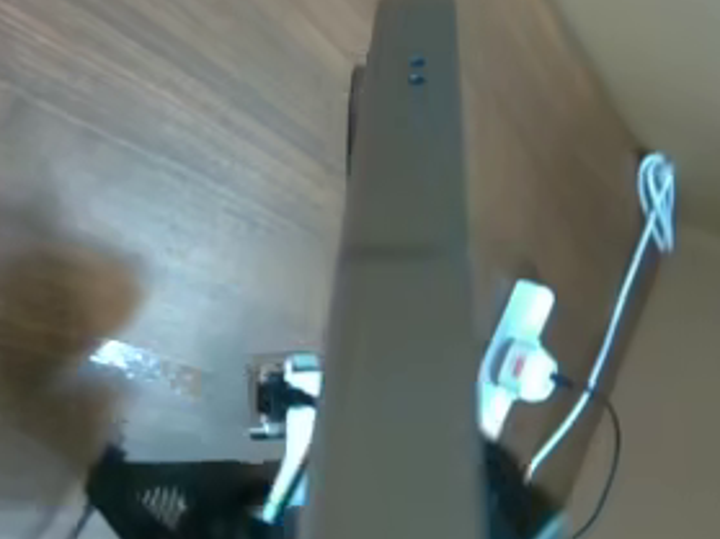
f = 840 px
What depth would a depth sensor at the camera report for the point at (574, 483), in centimetres? Tell me briefly.
The point at (574, 483) lies at roughly 111.7 centimetres from the camera.
What depth would a depth sensor at the camera report for the point at (649, 202), in centimetres? Tell me briefly.
The point at (649, 202) lies at roughly 100.0 centimetres from the camera.
What depth would a depth sensor at the camera report for the point at (718, 251), in centimetres? Tell me briefly.
The point at (718, 251) lies at roughly 110.4 centimetres from the camera.
